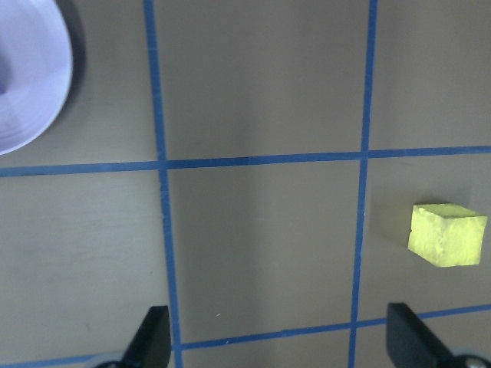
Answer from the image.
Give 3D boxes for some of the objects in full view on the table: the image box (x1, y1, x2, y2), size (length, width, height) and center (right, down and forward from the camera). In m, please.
1. yellow cube: [408, 204, 487, 267]; [0.063, 0.060, 0.059]; [0.247, 0.058, 0.439] m

